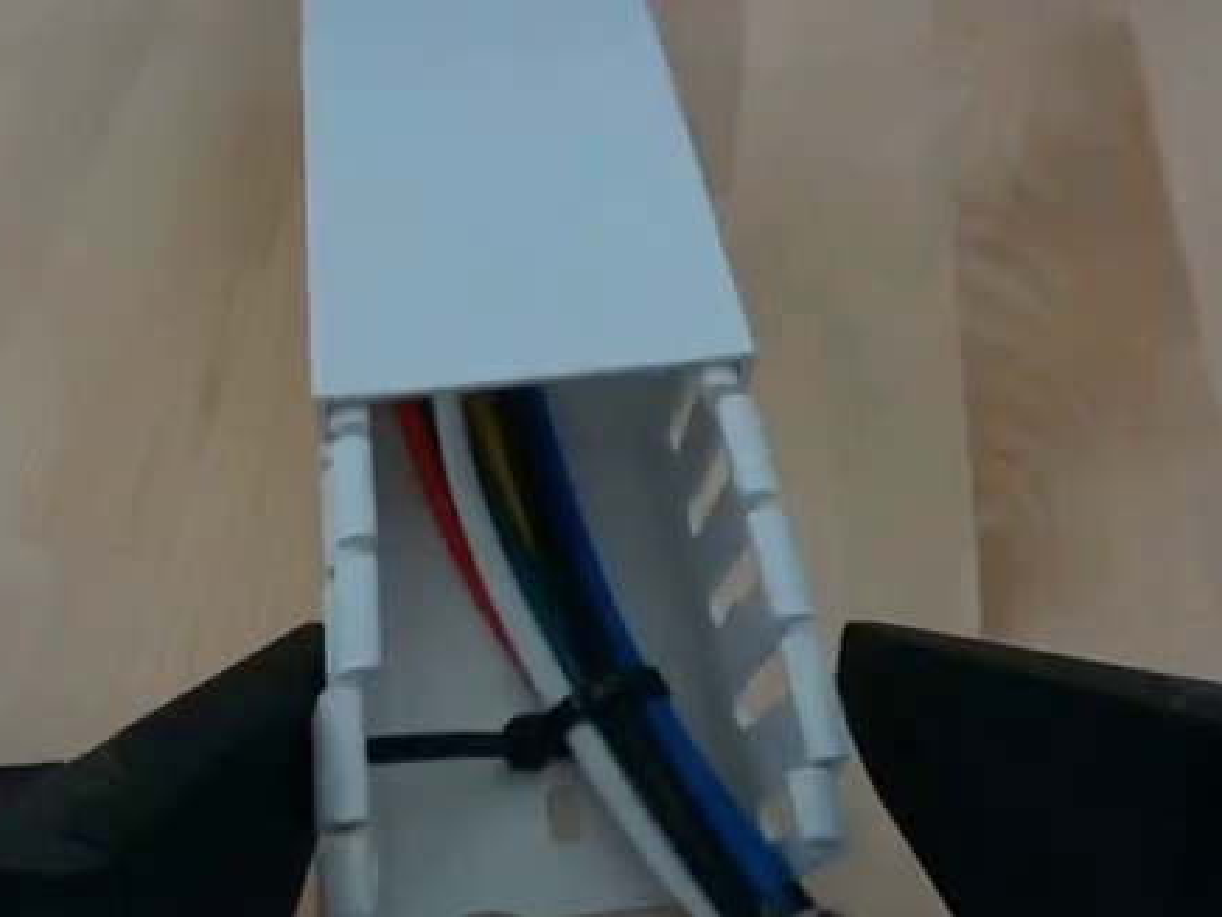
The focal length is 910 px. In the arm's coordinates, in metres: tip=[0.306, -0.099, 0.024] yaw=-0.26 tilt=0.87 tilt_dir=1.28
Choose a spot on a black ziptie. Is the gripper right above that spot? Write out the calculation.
Black ziptie: pixel (458, 752)
Where the gripper would land: (596, 695)
Error right in the image ≈ -0.018 m
Error up in the image ≈ -0.005 m
Image right, in the arm's axes = (cos(yaw), sin(yaw)) = (cos(-0.26), sin(-0.26)) = (0.966, -0.257)
Image up, in the arm's axes = (-sin(yaw), cos(yaw)) = (0.257, 0.966)
Move = error right × image right + error up × image up = -0.018 × (0.966, -0.257) + (-0.005) × (0.257, 0.966) = (-0.019, 0.000) m
Goal = tip + move = (0.306, -0.099) + (-0.019, 0.000) = (0.287, -0.099) m
Distance to move = √((-0.019)² + 0.000²) = 0.019 m
Lined up (within 0.02 m)? 0.019 < 0.02, so yes
